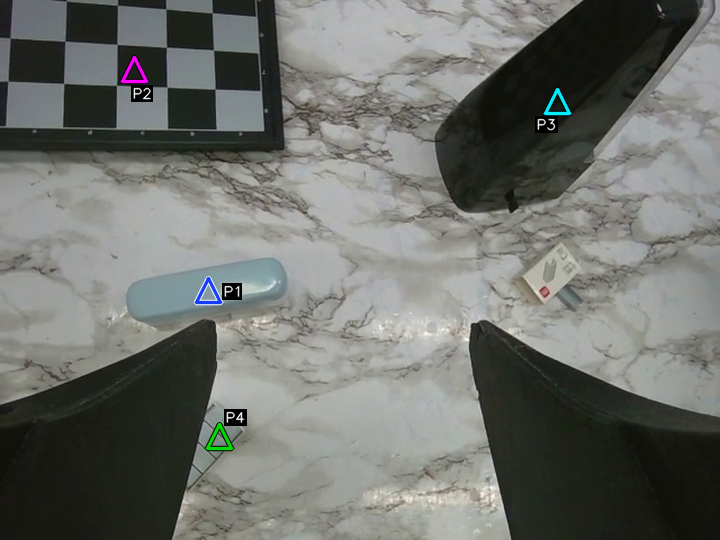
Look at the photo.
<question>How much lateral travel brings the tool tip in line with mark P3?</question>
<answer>12.9 cm right</answer>
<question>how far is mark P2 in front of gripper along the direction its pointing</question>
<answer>approx. 25.6 cm</answer>
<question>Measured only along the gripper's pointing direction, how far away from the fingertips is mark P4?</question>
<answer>approx. 3.1 cm</answer>
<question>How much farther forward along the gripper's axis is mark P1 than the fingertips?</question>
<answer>approx. 9.7 cm</answer>
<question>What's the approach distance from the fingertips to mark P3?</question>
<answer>approx. 17.9 cm</answer>
